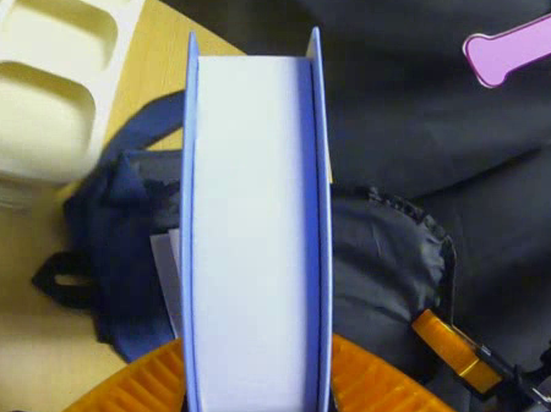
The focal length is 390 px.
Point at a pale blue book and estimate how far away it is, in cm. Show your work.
Location: (254, 280)
Opposite edges: (179, 284), (331, 282)
Span in pixels = √((331 - 179)² + (284 - 282)²) = 152 px
Real span ≈ 4.3 cm
Distance from the camera = focal length · real span / span in pixels = 390 · 4.3 / 152 = 11.0 cm
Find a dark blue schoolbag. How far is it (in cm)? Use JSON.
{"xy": [109, 230], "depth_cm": 34.7}
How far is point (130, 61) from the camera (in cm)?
47.1
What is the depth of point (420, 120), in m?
0.716
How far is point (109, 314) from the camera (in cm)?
33.0
